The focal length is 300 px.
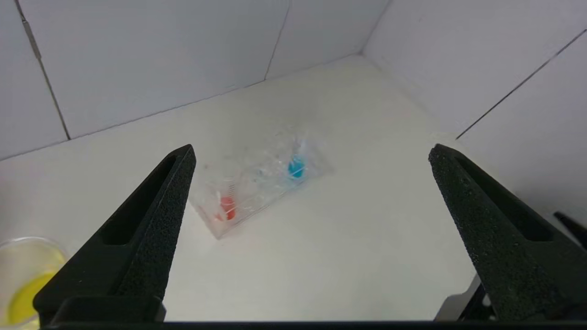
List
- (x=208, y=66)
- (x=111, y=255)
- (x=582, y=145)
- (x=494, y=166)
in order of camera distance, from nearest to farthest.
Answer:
(x=111, y=255) < (x=208, y=66) < (x=582, y=145) < (x=494, y=166)

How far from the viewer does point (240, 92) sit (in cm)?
64.9

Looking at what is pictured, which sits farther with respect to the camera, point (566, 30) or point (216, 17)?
point (566, 30)

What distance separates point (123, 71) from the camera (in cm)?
42.1

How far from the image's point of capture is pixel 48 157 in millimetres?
433

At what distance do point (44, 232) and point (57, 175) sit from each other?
85mm

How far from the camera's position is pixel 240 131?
586 millimetres

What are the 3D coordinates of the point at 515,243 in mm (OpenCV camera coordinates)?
(56, 20, 73)

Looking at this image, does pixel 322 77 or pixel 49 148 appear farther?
pixel 322 77

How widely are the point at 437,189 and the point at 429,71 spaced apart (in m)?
0.318

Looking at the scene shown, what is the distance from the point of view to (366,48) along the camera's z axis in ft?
2.920

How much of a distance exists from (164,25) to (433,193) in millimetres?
624

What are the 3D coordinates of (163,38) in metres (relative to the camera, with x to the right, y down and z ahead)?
(-0.182, -0.178, 0.422)

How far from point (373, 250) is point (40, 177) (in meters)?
0.535

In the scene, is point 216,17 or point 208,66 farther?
point 208,66

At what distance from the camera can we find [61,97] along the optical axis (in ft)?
1.273

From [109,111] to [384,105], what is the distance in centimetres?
65.1

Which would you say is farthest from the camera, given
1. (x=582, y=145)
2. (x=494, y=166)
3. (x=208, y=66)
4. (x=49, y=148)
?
(x=494, y=166)

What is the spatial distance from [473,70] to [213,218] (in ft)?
2.204

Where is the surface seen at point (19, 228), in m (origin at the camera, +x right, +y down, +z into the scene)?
(-0.344, 0.084, 0.372)

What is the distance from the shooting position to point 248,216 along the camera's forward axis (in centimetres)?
48.7

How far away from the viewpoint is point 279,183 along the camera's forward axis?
0.544 meters

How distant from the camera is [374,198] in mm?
603
